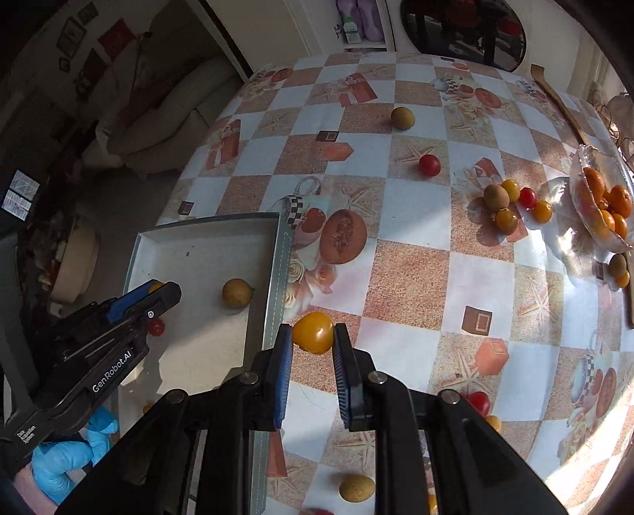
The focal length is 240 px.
Checking the surface at (x=159, y=201) against the surface at (x=345, y=132), the one with less depth is the surface at (x=345, y=132).
Along the camera's viewing axis, the surface at (x=455, y=318) is 163mm out.
The depth of the surface at (x=419, y=367) is 161mm.
In this image, the depth of the surface at (x=449, y=399) is roughly 60mm.
Measured in 3D, the distance from the surface at (x=159, y=201) to the surface at (x=410, y=73) is 1539mm.
The camera is separated from the surface at (x=410, y=73) by 259mm.
